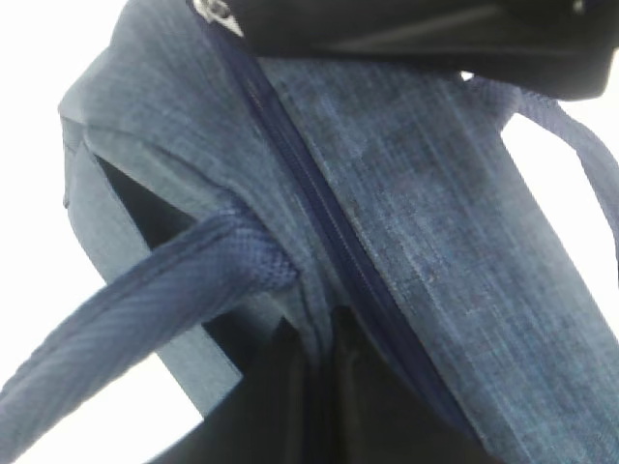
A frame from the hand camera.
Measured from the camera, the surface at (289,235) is 97 mm away.
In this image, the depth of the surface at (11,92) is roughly 249 mm.
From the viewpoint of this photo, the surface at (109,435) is 261 mm away.
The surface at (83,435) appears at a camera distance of 258 mm.
